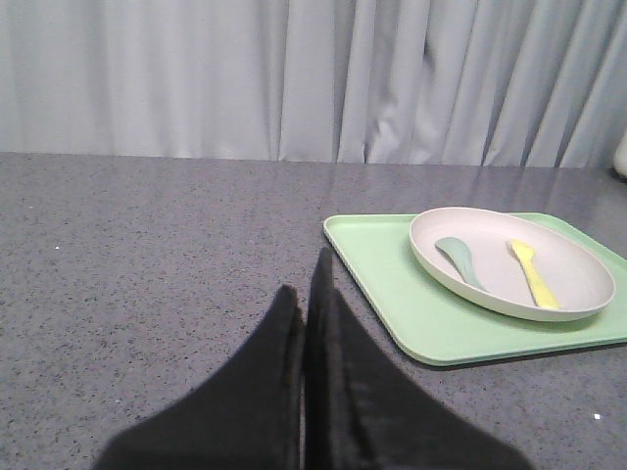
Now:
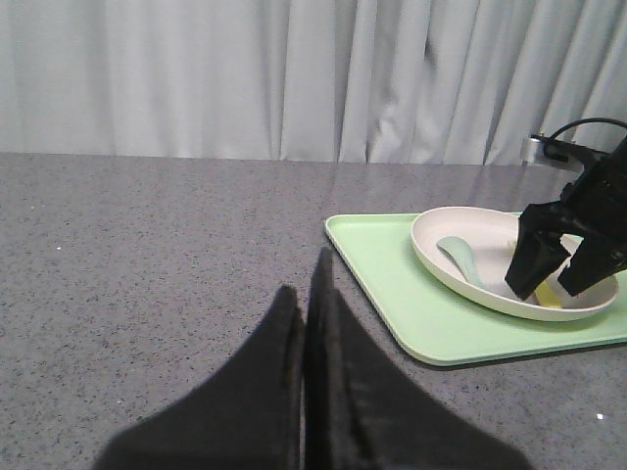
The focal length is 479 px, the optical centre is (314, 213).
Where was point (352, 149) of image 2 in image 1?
[350, 149]
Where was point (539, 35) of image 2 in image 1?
[537, 36]
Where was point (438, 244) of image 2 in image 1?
[436, 244]
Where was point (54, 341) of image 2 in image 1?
[52, 340]
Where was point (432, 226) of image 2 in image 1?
[430, 227]
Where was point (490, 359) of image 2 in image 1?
[487, 359]
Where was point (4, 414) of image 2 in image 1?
[2, 413]
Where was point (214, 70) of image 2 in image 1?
[213, 71]
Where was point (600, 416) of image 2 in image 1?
[597, 416]
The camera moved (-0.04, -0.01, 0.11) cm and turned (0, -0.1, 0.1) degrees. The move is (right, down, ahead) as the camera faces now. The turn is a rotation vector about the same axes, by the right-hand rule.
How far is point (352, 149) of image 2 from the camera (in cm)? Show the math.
Same point in image 1: (350, 149)
Lens distortion: small
With the camera's turn undone = (350, 149) rotated by (0, 0.1, -0.1) degrees = (351, 149)
Parallax in x = 351 − 352 = -1 px, too small to triangulate
Depth ≈ 85.6 cm
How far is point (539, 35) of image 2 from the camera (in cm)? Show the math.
Same point in image 1: (537, 36)
Lens distortion: small
With the camera's turn undone = (537, 36) rotated by (0, 0.1, -0.1) degrees = (538, 35)
Parallax in x = 538 − 539 = -1 px, too small to triangulate
Depth ≈ 84.5 cm
